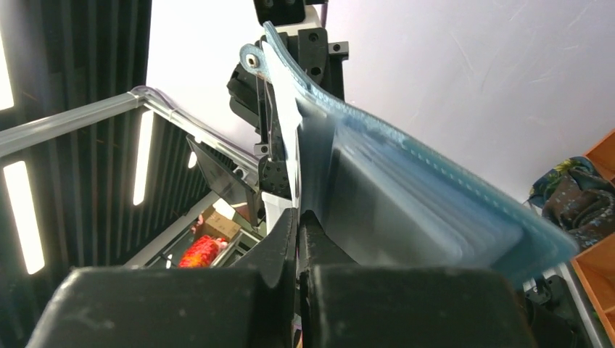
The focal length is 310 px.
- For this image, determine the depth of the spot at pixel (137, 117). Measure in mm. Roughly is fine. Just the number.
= 2782
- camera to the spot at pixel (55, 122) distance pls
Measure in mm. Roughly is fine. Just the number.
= 644
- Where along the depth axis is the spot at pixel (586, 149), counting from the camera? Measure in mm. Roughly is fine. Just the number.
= 547
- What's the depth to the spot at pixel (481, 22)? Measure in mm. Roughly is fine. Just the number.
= 512
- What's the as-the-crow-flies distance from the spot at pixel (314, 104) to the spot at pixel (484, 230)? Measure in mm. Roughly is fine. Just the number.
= 76
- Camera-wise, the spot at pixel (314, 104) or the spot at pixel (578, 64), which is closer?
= spot at pixel (314, 104)
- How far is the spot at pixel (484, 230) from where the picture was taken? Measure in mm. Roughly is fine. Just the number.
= 92
